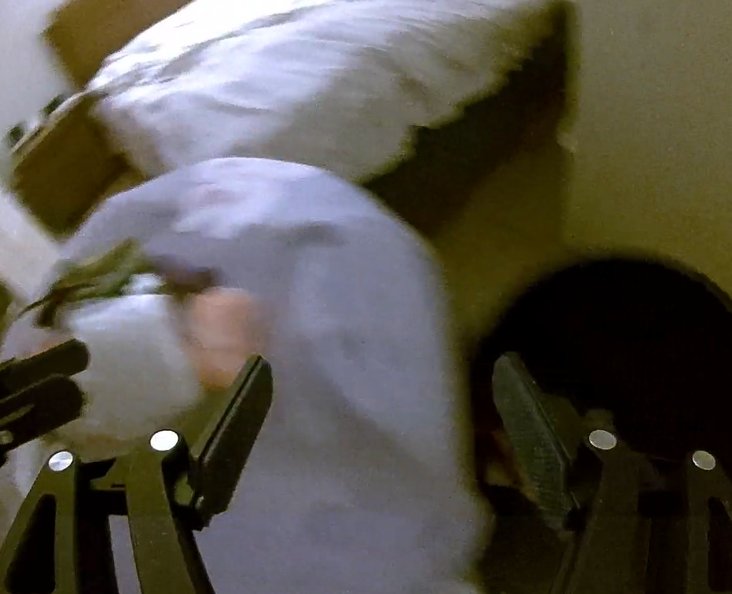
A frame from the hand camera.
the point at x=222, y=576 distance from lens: 16.5 centimetres
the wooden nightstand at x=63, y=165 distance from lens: 144.8 centimetres
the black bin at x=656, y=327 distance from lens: 28.7 centimetres
